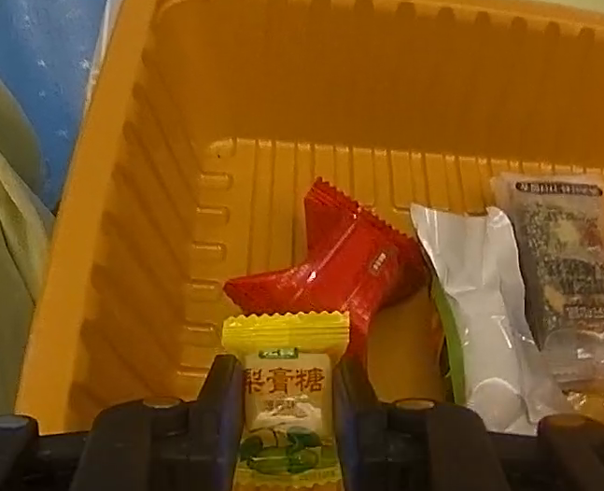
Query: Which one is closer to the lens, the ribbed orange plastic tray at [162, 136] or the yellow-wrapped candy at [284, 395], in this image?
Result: the yellow-wrapped candy
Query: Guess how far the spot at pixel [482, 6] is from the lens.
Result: 24.2 cm
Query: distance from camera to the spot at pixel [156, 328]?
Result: 20.7 cm
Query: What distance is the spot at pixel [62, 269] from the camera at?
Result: 16.6 cm
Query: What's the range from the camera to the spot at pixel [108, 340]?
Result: 17.3 cm
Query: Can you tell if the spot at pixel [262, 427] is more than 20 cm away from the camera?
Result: no
